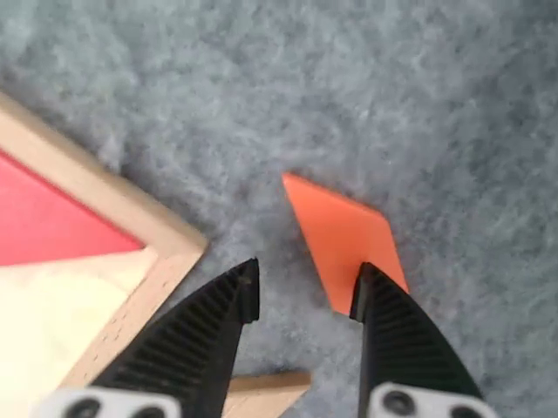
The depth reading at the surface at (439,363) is 84 mm.
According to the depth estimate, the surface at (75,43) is 109 mm from the camera.
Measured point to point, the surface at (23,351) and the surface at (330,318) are 107 mm apart.
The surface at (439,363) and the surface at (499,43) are 89 mm apart.
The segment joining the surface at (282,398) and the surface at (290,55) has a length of 117 mm.
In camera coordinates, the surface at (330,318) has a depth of 140 mm.
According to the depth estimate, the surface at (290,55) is 111 mm from the camera.
